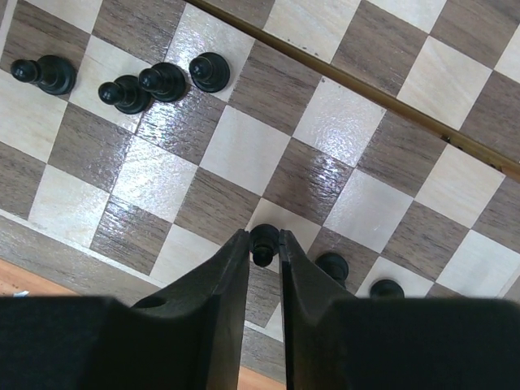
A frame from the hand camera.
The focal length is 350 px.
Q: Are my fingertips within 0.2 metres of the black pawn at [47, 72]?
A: Yes.
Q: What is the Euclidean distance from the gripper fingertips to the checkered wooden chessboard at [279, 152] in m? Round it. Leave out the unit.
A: 0.04
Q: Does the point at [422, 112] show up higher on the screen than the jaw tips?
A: Yes.
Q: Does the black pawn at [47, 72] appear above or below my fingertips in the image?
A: Above.
